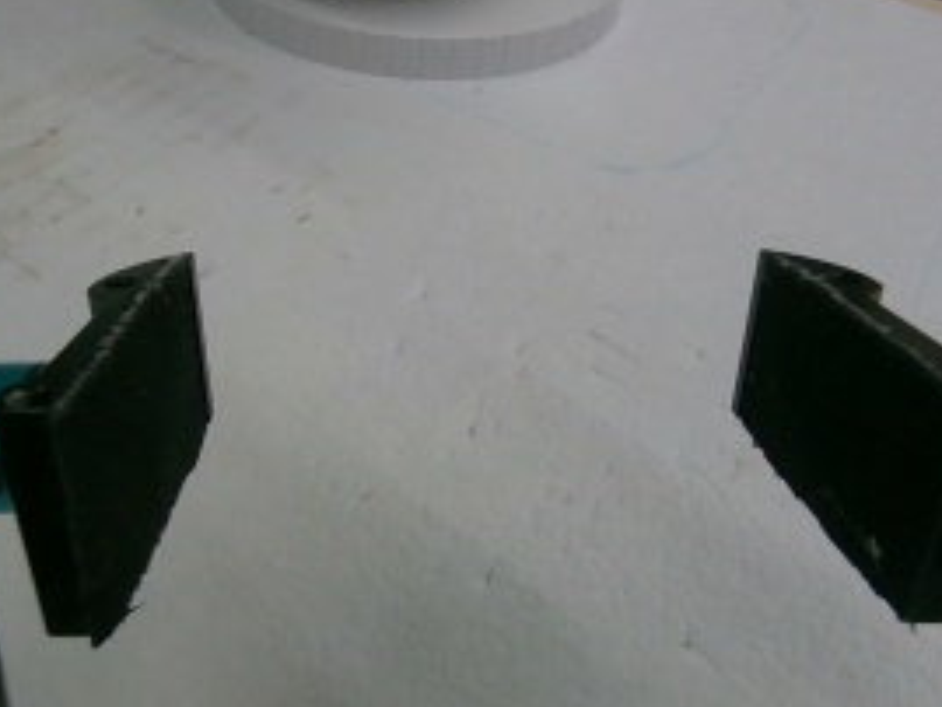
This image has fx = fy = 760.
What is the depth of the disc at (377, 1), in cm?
28.1
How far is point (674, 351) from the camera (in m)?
0.185
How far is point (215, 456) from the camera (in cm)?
15.7
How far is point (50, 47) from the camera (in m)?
0.258
